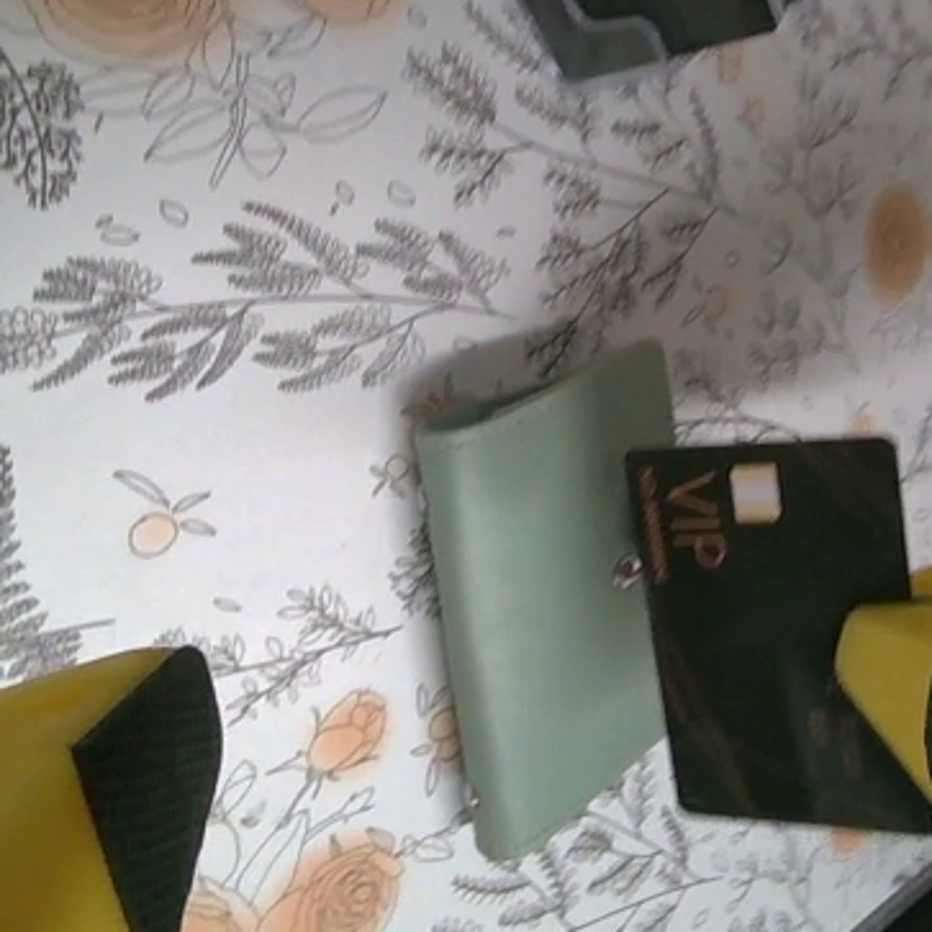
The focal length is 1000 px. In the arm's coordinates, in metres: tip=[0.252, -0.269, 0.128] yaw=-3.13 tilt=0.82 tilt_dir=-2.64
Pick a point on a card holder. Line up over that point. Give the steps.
Card holder: pixel (540, 607)
Where the gripper would land: (128, 477)
Gap right in the image: about 0.083 m
Gap up in the image: about -0.043 m
Image right, in the arm's axes = (cos(yaw), sin(yaw)) = (cos(-3.13), sin(-3.13)) = (-1.000, -0.012)
Image up, in the arm's axes = (-sin(yaw), cos(yaw)) = (0.012, -1.000)
Move = gap right * image right + gap up * image up = 0.083 * (-1.000, -0.012) + (-0.043) * (0.012, -1.000) = (-0.084, 0.042) m
Target = tip + move = (0.252, -0.269) + (-0.084, 0.042) = (0.168, -0.227) m
Length of the move = sqrt((-0.084)^2 + 0.042^2) = 0.094 m
Lined up to begin with (within 0.02 m)? 0.094 >= 0.02, so no
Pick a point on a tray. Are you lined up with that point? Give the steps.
Tray: pixel (607, 29)
Where the gripper would land: (128, 477)
Gap right in the image: about 0.098 m
Gap up in the image: about 0.085 m
Image right, in the arm's axes = (cos(yaw), sin(yaw)) = (cos(-3.13), sin(-3.13)) = (-1.000, -0.012)
Image up, in the arm's axes = (-sin(yaw), cos(yaw)) = (0.012, -1.000)
Move = gap right * image right + gap up * image up = 0.098 * (-1.000, -0.012) + 0.085 * (0.012, -1.000) = (-0.097, -0.086) m
Target = tip + move = (0.252, -0.269) + (-0.097, -0.086) = (0.155, -0.355) m
Length of the move = sqrt((-0.097)^2 + (-0.086)^2) = 0.130 m
Lined up (within 0.02 m)? 0.130 >= 0.02, so no
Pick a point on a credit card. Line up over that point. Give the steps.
Credit card: pixel (766, 630)
Where the gripper would land: (128, 477)
Gap right in the image: about 0.102 m
Gap up in the image: about -0.039 m
Image right, in the arm's axes = (cos(yaw), sin(yaw)) = (cos(-3.13), sin(-3.13)) = (-1.000, -0.012)
Image up, in the arm's axes = (-sin(yaw), cos(yaw)) = (0.012, -1.000)
Move = gap right * image right + gap up * image up = 0.102 * (-1.000, -0.012) + (-0.039) * (0.012, -1.000) = (-0.102, 0.038) m
Target = tip + move = (0.252, -0.269) + (-0.102, 0.038) = (0.150, -0.231) m
Length of the move = sqrt((-0.102)^2 + 0.038^2) = 0.109 m
Lined up to begin with (within 0.02 m)? 0.109 >= 0.02, so no
